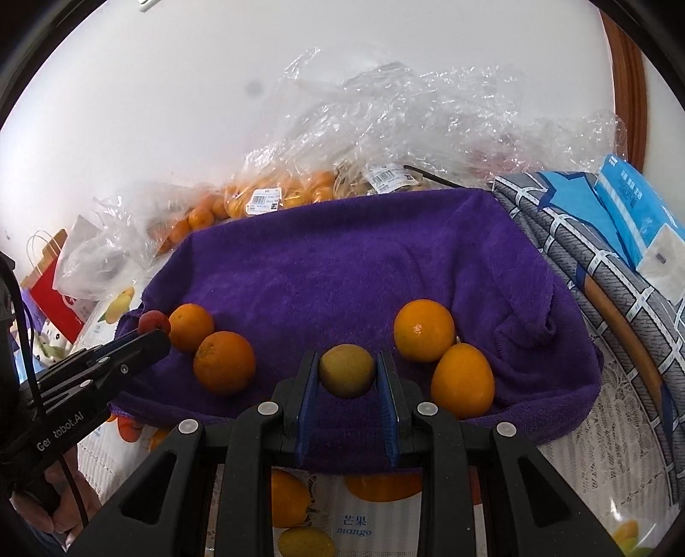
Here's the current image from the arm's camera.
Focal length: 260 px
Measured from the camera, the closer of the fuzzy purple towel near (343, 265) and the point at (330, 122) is the fuzzy purple towel near (343, 265).
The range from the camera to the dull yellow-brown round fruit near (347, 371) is 4.1 inches.
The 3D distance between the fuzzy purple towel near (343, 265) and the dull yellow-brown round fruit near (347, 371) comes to 5.0 inches.
